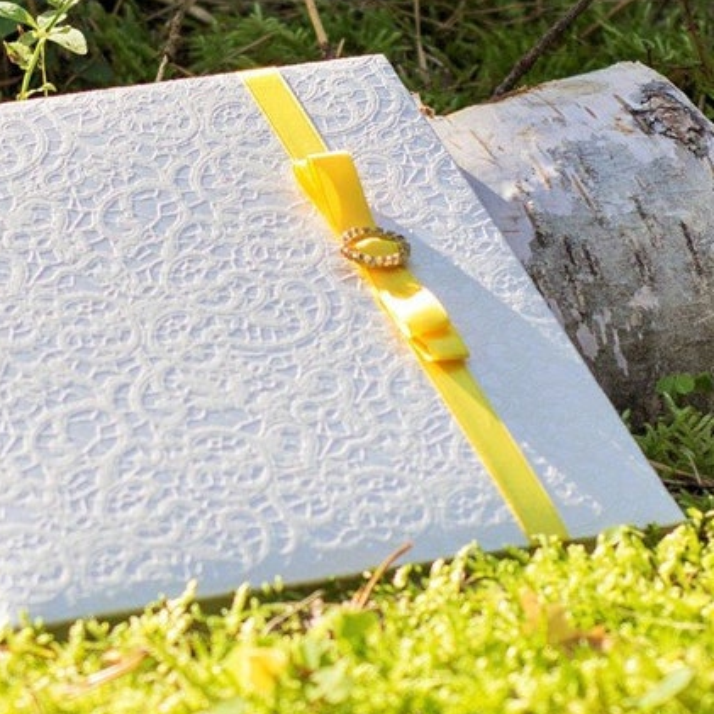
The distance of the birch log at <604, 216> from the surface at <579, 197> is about 0.010 metres.
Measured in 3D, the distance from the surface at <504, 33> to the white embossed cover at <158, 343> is 0.384 metres.
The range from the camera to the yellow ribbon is 0.766 metres.
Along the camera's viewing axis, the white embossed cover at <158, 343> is 0.748 metres out.
